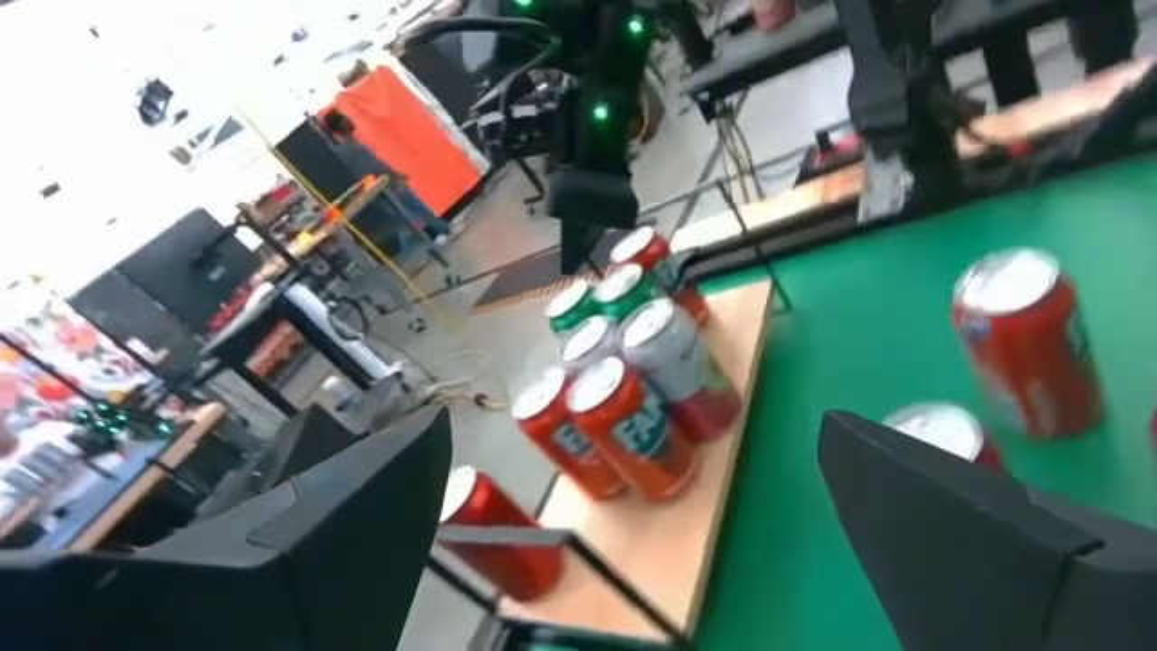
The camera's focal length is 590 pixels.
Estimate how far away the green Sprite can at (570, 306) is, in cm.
61.2
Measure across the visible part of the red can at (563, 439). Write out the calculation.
True size ≈ 12.4 cm
Opposite edges: (532, 383), (597, 500)
Apparent size = √((597 − 532)² + (500 − 383)²) = 134 px
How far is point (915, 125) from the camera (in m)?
0.579
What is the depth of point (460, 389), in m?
3.147
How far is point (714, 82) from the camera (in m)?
1.054
